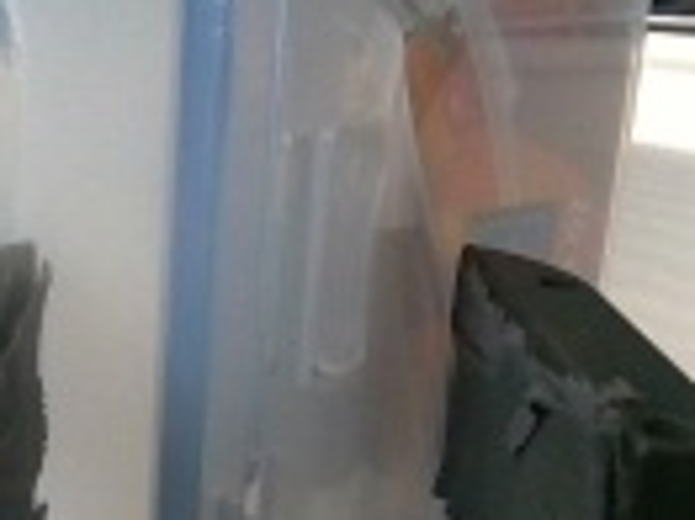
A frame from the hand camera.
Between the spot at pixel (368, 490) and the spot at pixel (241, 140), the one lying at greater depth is the spot at pixel (368, 490).
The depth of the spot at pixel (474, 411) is 0.10 metres.
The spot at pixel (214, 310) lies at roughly 0.09 metres from the camera.
